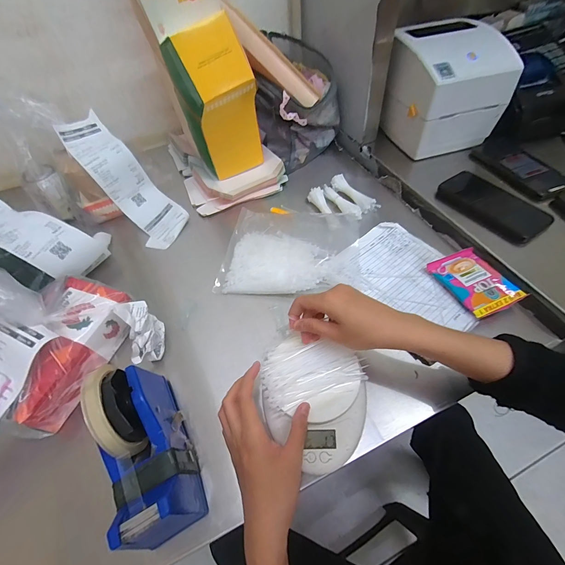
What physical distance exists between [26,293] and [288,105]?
0.519 meters

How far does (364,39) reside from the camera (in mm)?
520

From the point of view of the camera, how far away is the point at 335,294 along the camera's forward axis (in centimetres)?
31.0

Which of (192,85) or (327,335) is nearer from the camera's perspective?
(327,335)

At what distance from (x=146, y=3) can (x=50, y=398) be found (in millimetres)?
528

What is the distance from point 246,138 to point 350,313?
1.515 ft

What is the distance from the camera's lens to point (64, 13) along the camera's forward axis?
54.6 centimetres

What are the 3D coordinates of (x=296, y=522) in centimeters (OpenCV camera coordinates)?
(4.5, 72.2, 87.8)

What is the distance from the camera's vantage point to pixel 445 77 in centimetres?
48.4

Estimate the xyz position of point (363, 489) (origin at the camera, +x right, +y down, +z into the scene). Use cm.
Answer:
(26.2, 66.7, 94.0)

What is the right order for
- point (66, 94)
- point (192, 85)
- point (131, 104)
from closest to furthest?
point (192, 85), point (66, 94), point (131, 104)

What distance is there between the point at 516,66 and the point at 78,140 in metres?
0.764

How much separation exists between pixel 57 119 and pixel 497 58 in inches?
29.95

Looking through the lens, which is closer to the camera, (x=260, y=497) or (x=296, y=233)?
(x=260, y=497)

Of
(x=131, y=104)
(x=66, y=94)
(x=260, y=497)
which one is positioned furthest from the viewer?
(x=131, y=104)

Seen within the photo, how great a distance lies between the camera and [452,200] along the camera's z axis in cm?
50.7

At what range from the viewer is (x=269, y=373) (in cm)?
33.3

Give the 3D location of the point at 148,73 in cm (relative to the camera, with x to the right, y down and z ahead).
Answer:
(-29.7, -46.4, 66.6)

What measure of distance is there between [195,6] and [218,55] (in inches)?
3.26

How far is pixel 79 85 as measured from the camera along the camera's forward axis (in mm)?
621

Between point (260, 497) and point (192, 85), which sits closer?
point (260, 497)

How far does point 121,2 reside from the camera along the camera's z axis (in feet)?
1.861

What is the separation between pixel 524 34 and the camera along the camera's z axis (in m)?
0.854
